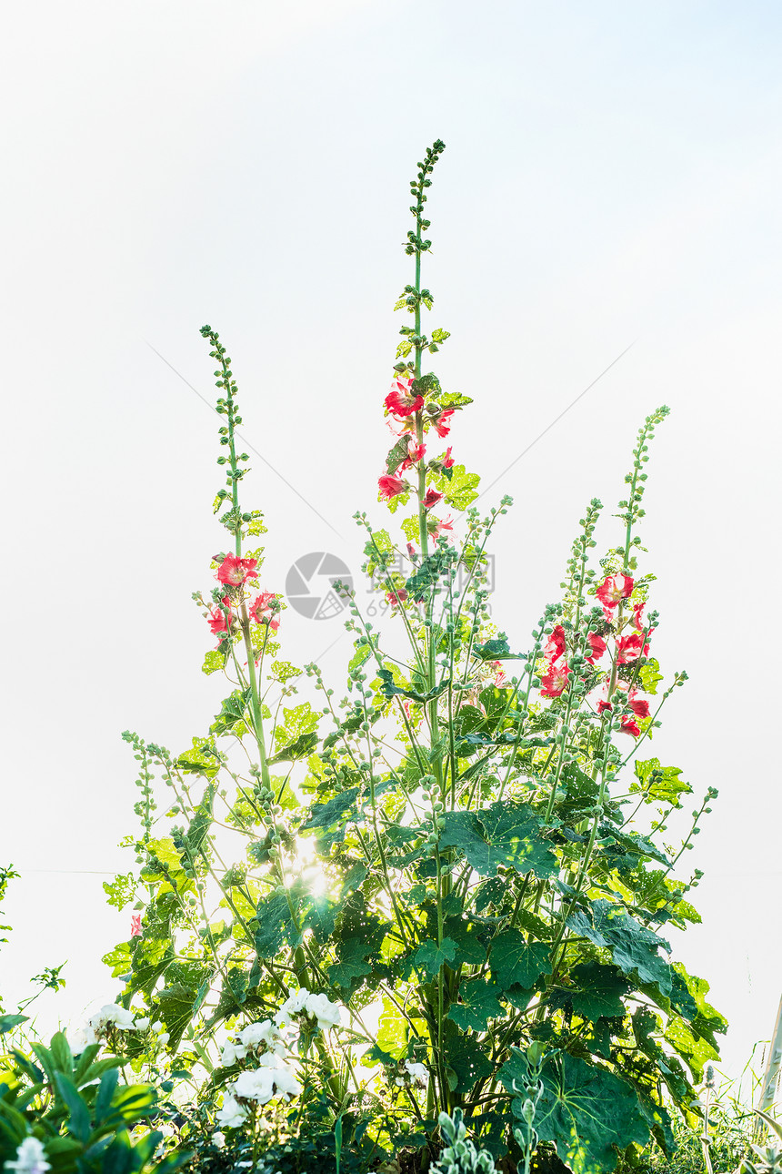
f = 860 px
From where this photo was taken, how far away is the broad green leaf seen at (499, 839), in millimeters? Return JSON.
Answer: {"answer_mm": 1440}
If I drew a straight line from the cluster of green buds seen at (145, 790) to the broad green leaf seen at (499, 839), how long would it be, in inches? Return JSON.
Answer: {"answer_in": 30}
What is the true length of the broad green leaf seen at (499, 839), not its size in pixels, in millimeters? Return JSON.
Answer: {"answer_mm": 189}
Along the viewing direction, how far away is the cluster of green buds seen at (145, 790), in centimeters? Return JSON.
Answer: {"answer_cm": 176}
